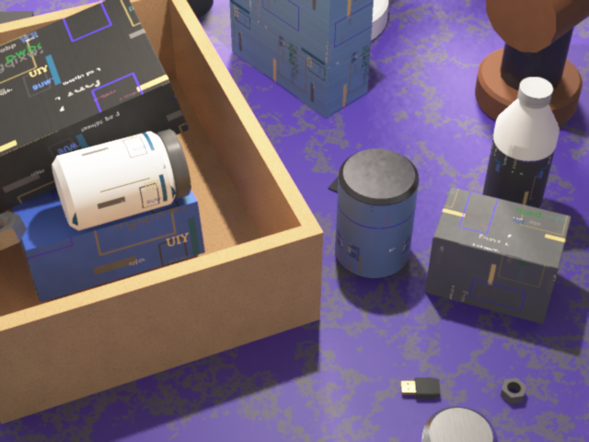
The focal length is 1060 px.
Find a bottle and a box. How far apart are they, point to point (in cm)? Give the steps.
Bottle: pixel (523, 146), depth: about 99.3 cm
Box: pixel (496, 254), depth: about 94.7 cm
Offset across the image: about 10.5 cm
Depth offset = 99.3 - 94.7 = 4.6 cm
Distance = sqrt(offset across the image^2 + depth offset^2) = sqrt(10.5^2 + 4.6^2) = 11.5 cm
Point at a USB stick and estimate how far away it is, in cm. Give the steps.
Position in the image: (421, 388)
Edge pixels: (401, 388), (439, 388)
Size in pixels = 439 - 401 = 38 px
Physical size: about 3.3 cm
Distance = focal length * physical size / size in pixels = 1060 * 3.3 / 38 = 92.1 cm
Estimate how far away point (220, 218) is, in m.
1.08
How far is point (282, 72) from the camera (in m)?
1.21
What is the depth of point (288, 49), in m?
1.18
